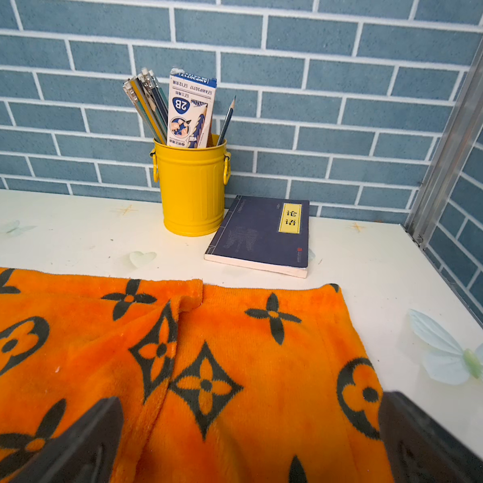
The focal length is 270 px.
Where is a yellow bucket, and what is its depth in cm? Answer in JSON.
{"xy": [192, 173], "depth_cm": 35.4}
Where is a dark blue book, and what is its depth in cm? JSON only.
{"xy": [261, 237], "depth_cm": 38.7}
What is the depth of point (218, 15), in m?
0.370
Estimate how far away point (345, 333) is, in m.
0.263
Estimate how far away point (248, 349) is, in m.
0.250
